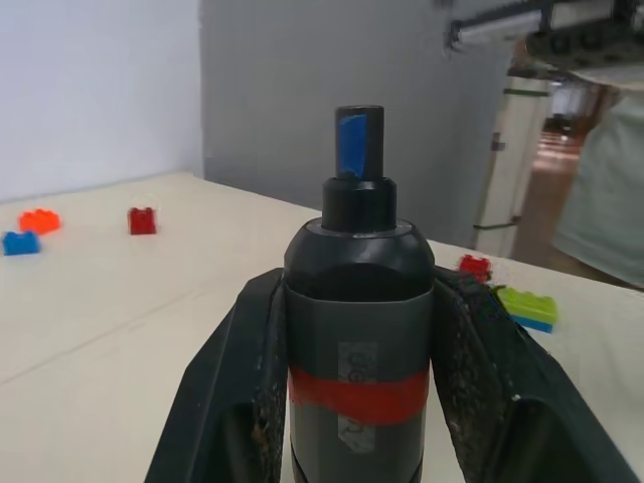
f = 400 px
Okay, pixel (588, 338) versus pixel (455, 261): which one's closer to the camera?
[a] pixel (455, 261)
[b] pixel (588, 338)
b
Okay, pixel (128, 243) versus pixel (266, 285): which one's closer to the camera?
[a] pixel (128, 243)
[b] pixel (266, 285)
b
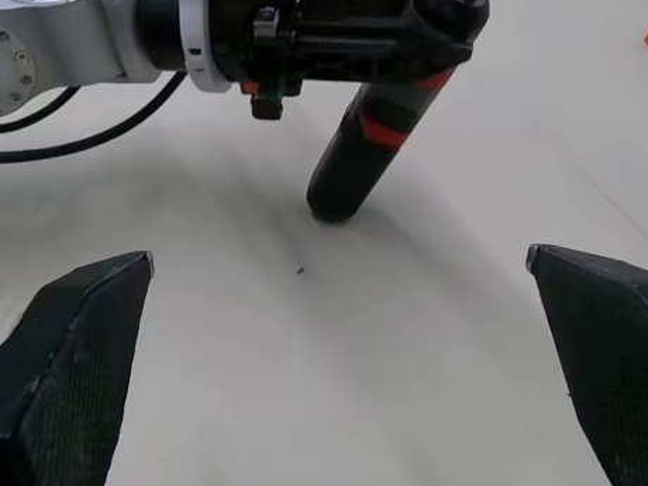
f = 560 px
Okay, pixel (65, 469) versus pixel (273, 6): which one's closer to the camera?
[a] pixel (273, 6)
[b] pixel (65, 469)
b
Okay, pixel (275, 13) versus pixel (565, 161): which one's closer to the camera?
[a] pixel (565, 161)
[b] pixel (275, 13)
b
